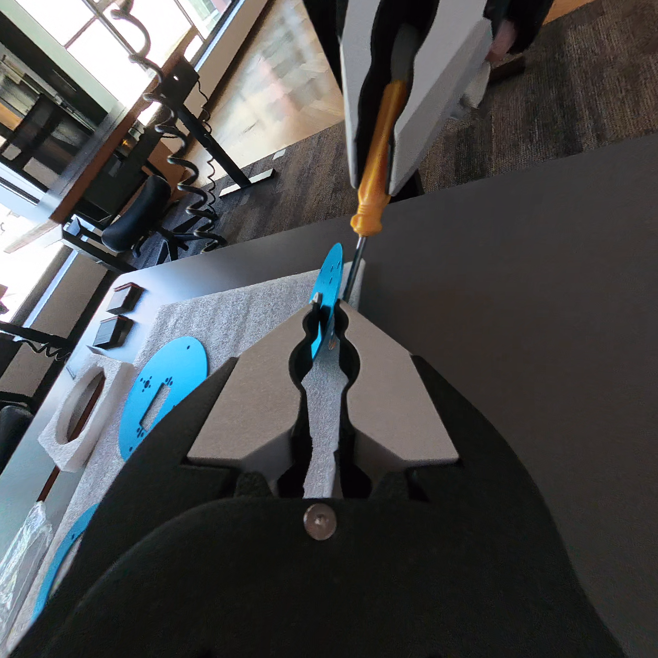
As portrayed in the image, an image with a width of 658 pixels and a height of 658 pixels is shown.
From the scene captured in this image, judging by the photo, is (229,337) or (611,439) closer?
(611,439)

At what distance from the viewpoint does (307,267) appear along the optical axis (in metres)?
0.235

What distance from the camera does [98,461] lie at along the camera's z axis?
0.266m

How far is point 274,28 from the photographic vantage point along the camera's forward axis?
12.461ft

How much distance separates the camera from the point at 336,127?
70.21 inches

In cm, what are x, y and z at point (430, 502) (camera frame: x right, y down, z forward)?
(2.1, 3.5, 5.6)

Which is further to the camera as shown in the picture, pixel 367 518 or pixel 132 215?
pixel 132 215

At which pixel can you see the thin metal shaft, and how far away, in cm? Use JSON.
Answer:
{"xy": [352, 270], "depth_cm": 16.7}

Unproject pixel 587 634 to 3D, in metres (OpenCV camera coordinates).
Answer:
(0.038, 0.045, 0.041)

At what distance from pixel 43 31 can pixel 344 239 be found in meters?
4.451

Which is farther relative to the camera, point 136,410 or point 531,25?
point 136,410

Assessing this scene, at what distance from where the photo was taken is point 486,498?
57mm

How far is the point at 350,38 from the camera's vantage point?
13.0cm

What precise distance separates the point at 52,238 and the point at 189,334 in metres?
1.328

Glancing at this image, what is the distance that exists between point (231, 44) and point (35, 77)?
8.604 feet

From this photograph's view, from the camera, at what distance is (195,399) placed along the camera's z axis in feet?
0.262

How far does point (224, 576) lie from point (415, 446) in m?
0.046

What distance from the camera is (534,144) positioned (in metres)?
1.001
